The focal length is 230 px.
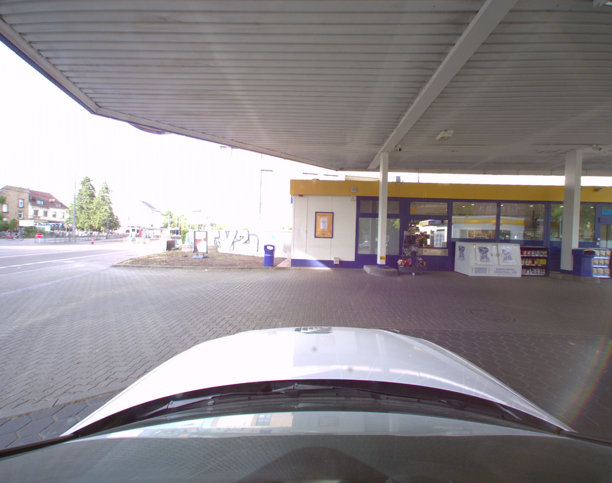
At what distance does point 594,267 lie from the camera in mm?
8615

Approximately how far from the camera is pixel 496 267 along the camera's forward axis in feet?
27.0

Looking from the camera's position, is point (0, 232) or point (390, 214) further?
point (0, 232)

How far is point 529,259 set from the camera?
8.61 metres

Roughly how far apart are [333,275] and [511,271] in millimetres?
6387

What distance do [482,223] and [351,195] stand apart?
968cm

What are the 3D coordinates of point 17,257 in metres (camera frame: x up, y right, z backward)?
(-1.07, -18.19, -14.22)

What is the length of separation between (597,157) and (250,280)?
13859 millimetres

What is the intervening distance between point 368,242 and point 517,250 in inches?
206

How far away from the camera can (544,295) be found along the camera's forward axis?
19.7ft

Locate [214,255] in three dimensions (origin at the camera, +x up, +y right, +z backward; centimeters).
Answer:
(-101, -662, -1583)

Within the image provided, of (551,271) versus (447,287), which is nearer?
(447,287)

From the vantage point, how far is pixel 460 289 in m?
6.39

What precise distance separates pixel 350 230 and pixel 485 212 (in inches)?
346

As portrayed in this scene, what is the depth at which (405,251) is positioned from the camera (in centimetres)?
823

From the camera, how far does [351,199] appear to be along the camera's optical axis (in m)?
9.21

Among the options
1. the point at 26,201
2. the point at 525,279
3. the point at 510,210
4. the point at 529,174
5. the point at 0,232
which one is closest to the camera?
the point at 525,279

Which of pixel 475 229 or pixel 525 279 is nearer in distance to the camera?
pixel 525 279

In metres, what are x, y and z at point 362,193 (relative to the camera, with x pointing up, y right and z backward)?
(1.86, 2.11, -9.21)

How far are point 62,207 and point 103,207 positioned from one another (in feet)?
64.2

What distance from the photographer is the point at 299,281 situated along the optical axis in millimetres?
7177

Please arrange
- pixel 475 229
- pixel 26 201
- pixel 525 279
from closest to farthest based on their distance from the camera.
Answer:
pixel 525 279
pixel 475 229
pixel 26 201

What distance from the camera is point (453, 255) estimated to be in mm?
9197
